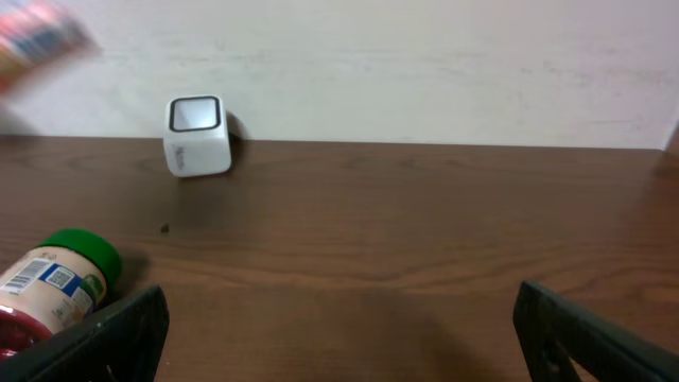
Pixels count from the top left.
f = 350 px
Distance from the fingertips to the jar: 25cm.
